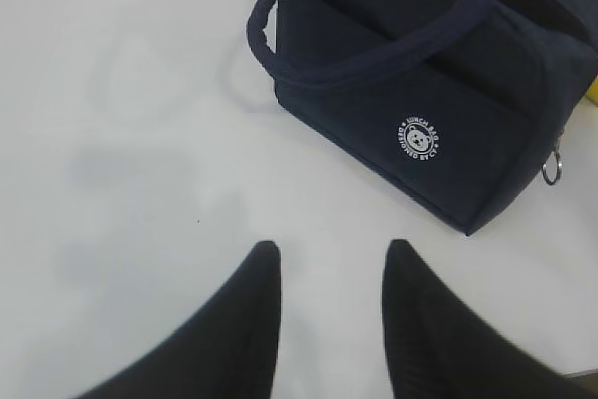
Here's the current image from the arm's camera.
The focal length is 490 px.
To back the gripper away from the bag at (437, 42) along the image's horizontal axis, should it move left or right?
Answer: left
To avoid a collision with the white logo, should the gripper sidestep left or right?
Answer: left
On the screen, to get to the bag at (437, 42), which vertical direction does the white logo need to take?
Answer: up
